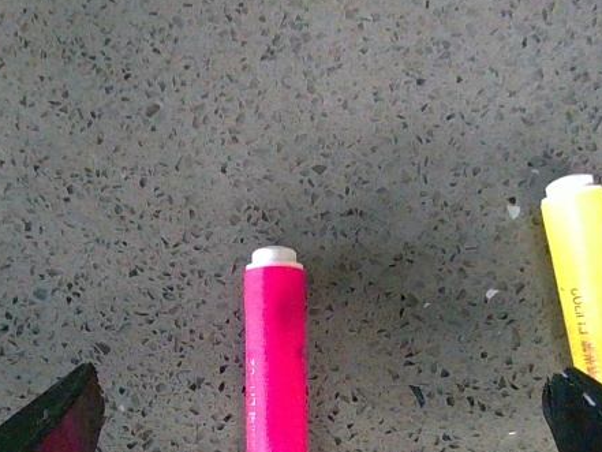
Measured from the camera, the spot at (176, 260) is 5.7 inches away.
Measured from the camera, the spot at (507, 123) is 5.9 inches away.
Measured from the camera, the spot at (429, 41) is 6.2 inches away.
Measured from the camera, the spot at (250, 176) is 5.9 inches away.
